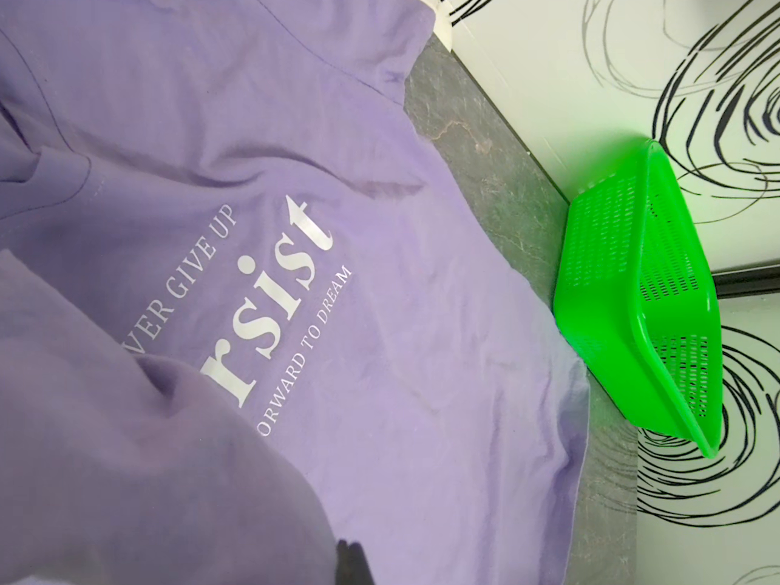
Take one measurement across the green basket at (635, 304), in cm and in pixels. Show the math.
Physical size ≈ 33.5 cm
Edges: (594, 186), (683, 438)
Size in the image = √((683 - 594)² + (438 - 186)²) = 267 px
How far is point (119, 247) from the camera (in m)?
0.198
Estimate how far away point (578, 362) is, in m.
0.515
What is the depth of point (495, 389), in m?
0.399
